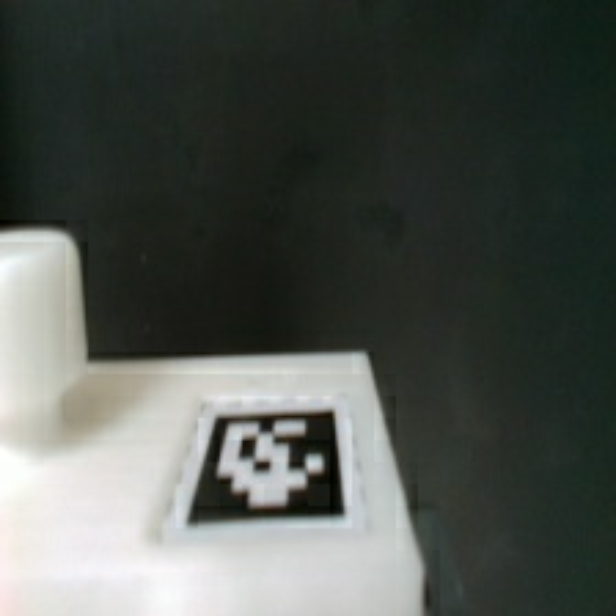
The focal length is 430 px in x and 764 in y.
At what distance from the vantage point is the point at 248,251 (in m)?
0.14

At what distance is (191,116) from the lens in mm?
129

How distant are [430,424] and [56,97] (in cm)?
13.0

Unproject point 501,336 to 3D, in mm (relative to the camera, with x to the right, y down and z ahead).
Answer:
(62, 6, 142)

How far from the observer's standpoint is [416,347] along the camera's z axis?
0.468 feet

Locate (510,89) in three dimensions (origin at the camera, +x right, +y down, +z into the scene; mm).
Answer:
(59, -36, 129)

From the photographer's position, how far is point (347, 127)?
13.1 cm

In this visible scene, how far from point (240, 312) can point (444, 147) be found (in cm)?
7.0

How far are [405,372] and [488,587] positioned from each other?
0.06 meters

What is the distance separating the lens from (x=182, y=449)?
0.330 feet

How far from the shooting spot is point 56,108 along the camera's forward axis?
0.422 feet

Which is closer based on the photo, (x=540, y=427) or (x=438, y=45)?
(x=438, y=45)

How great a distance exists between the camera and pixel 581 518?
0.507ft

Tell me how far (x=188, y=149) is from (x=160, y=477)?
60mm

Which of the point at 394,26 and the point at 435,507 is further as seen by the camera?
the point at 435,507

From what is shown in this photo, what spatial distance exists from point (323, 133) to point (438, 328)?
0.170 feet

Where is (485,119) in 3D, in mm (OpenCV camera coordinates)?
(52, -31, 131)

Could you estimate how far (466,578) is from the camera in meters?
0.16

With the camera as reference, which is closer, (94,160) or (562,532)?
(94,160)

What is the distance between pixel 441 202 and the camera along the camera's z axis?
135 millimetres

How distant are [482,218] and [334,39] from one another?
55 millimetres
